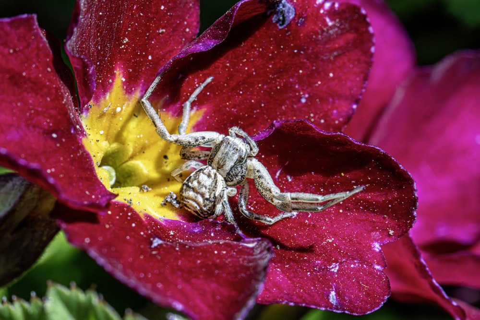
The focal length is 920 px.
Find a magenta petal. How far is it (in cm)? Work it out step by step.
Pixel: (335, 231)
Opposite edges: (323, 132), (339, 310)
Apparent span = √((339 - 323)² + (310 - 132)²) = 179 px
Physical span ≈ 1.1 cm
Depth = focal length · physical span / apparent span = 920 · 1.1 / 179 = 5.7 cm
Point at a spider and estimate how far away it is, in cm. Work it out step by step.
Pixel: (229, 171)
Opposite edges: (140, 102), (321, 210)
Apparent span = √((321 - 140)² + (210 - 102)²) = 211 px
Physical span ≈ 1.4 cm
Depth = focal length · physical span / apparent span = 920 · 1.4 / 211 = 6.1 cm
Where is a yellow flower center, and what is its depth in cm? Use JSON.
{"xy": [133, 151], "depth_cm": 6.3}
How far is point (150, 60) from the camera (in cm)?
6.0
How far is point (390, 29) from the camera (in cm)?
8.0
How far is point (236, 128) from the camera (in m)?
0.06
